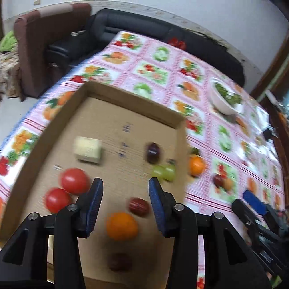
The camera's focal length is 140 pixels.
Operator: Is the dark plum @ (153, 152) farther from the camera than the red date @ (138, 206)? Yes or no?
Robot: Yes
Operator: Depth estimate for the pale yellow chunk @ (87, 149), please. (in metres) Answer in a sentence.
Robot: I'd say 0.166 m.
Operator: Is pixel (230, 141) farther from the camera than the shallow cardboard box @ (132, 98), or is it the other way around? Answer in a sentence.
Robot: It would be pixel (230, 141).
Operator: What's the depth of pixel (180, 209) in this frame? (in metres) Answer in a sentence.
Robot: The camera is 0.077 m from pixel (180, 209).
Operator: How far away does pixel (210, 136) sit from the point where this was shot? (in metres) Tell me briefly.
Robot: Roughly 0.308 m.
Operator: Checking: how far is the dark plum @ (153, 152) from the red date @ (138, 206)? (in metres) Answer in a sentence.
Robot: The distance is about 0.082 m.
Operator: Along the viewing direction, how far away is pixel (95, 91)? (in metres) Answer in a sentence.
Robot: It's roughly 0.235 m from the lens.
